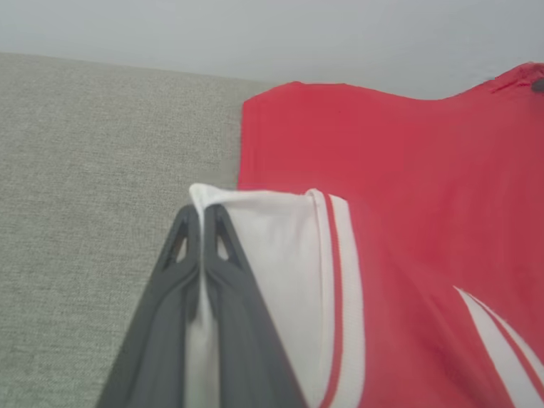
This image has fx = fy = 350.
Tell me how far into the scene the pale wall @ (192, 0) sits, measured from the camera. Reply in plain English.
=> About 0.480 meters.
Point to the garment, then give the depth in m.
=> (443, 192), 0.279 meters
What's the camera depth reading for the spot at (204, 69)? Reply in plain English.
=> I'd say 0.551 meters.
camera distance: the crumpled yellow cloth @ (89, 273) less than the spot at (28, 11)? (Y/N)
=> No crumpled yellow cloth in view, so I can't say.
